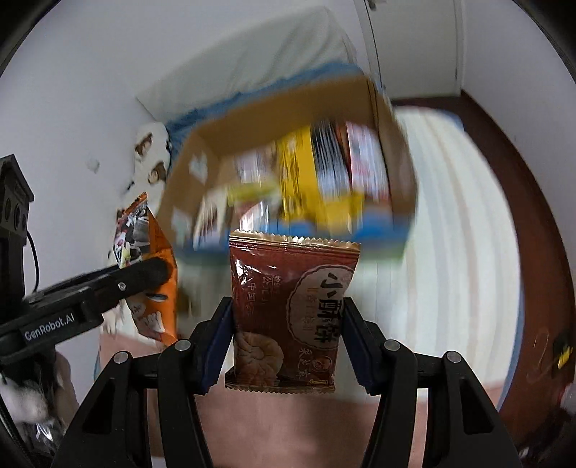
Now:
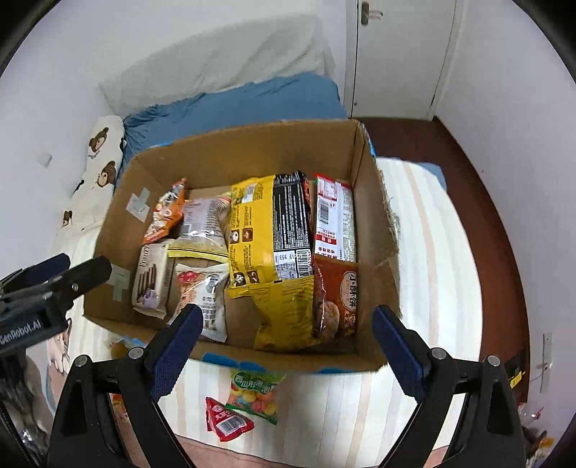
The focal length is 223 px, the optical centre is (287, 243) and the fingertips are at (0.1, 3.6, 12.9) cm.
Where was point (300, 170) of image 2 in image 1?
[331, 120]
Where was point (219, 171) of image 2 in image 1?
[265, 131]
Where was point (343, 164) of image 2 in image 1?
[366, 113]
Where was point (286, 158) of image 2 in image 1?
[318, 115]
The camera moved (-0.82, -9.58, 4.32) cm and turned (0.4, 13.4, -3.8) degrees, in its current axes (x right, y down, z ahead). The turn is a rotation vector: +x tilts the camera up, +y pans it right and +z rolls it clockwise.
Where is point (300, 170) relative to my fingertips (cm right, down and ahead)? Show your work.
Match in image 1: (331, 120)
Lens distortion: too large to triangulate
Depth ≈ 28.2 cm
Right of the camera ≈ 1.6 cm
Down from the camera ≈ -9.7 cm
Offset = (right, down, depth) - fingertips = (1.6, -9.7, 28.2) - (0.1, 3.6, 12.9) = (1.5, -13.3, 15.3) cm
Between the fingers? no
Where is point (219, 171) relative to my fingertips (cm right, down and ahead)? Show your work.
Match in image 1: (265, 131)
Lens distortion: too large to triangulate
Depth ≈ 30.9 cm
Right of the camera ≈ -10.2 cm
Down from the camera ≈ -10.7 cm
Offset = (right, down, depth) - fingertips = (-10.2, -10.7, 30.9) - (0.1, 3.6, 12.9) = (-10.3, -14.3, 18.0) cm
Between the fingers? no
